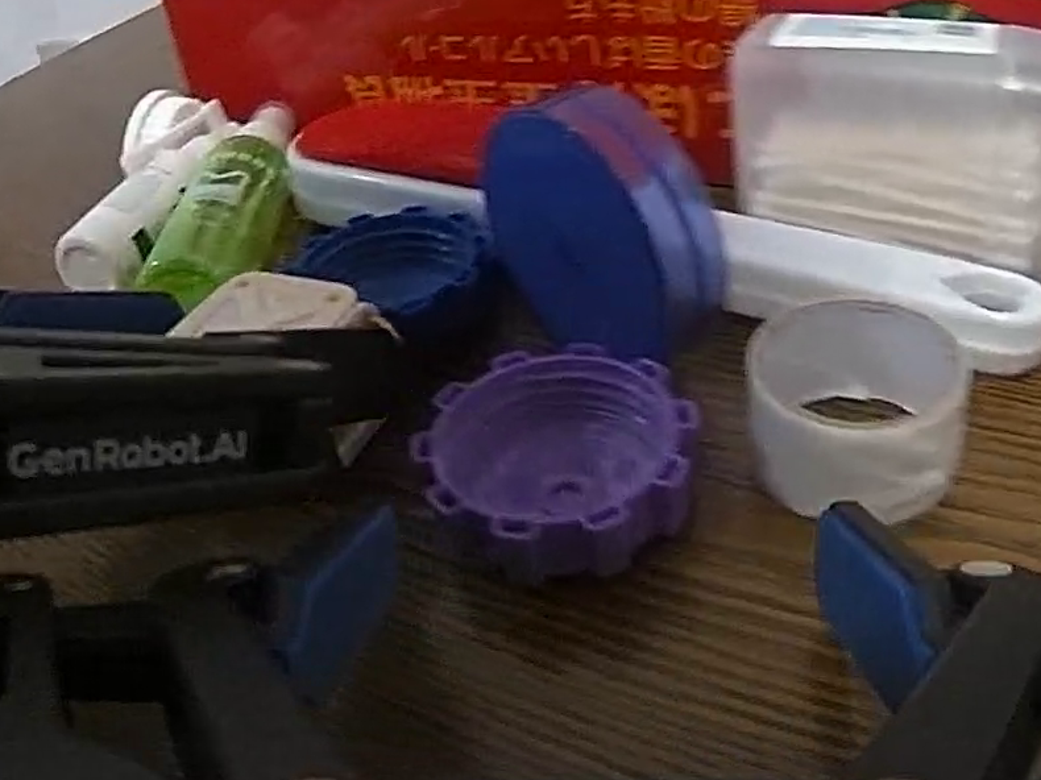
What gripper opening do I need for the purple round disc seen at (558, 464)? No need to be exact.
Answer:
49 mm
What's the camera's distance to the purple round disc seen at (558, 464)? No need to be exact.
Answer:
191 mm
